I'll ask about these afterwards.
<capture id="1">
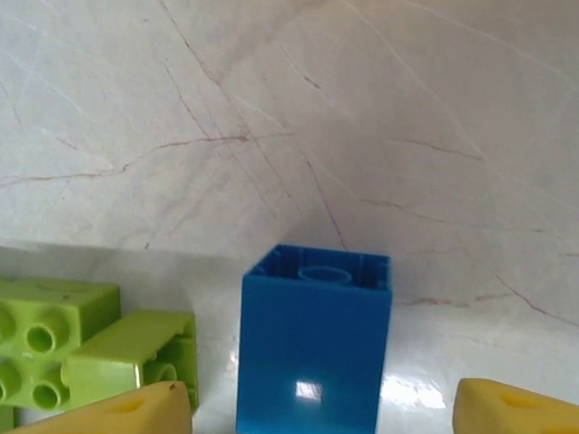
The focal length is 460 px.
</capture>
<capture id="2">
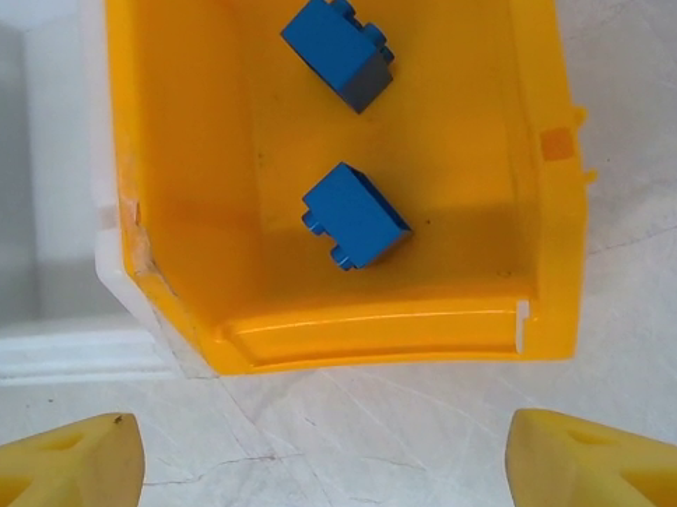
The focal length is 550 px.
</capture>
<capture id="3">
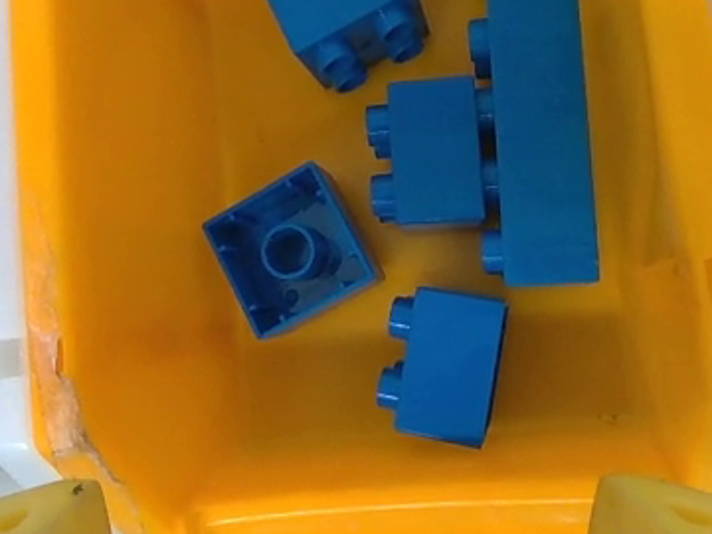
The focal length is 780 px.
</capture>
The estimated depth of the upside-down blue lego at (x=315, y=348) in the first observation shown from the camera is 9.1 cm.
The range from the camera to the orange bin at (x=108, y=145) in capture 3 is 15.5 cm.
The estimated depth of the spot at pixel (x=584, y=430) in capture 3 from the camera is 18.1 cm.
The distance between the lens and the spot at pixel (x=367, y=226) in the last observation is 20.2 cm.
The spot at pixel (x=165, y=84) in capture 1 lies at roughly 12.6 cm from the camera.
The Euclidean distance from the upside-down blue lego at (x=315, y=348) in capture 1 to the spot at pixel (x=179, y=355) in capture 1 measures 5.4 cm.
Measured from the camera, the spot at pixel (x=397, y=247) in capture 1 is 12.0 cm away.
